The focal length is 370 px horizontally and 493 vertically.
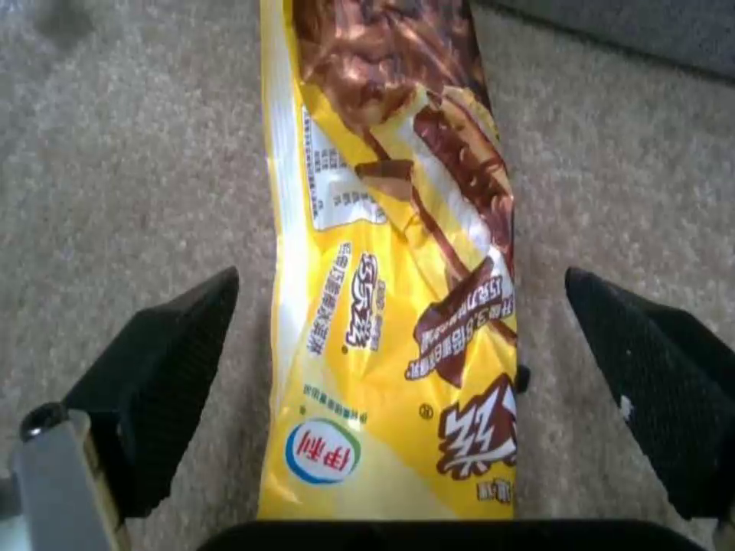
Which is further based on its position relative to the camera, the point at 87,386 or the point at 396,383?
the point at 396,383

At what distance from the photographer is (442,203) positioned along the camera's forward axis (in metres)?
0.115

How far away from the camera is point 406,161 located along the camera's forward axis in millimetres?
115

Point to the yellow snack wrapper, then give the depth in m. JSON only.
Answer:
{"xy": [399, 252], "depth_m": 0.126}

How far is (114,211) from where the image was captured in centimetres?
15.0

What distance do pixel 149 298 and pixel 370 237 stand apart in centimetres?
8.7

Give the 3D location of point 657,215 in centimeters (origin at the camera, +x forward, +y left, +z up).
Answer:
(14.4, -11.4, 1.7)

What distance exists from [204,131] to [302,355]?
92 millimetres

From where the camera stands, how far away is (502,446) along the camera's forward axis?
0.097m

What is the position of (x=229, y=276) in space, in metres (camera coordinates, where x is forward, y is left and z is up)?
(0.110, 0.041, -0.001)

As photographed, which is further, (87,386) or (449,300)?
(449,300)

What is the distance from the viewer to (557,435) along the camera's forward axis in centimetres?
12.6

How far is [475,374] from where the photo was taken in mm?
111

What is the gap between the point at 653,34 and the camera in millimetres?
151

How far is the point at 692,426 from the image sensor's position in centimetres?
7.2

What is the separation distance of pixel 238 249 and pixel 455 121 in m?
0.089

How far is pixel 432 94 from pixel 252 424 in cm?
10.1

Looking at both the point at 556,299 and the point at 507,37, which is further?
the point at 507,37
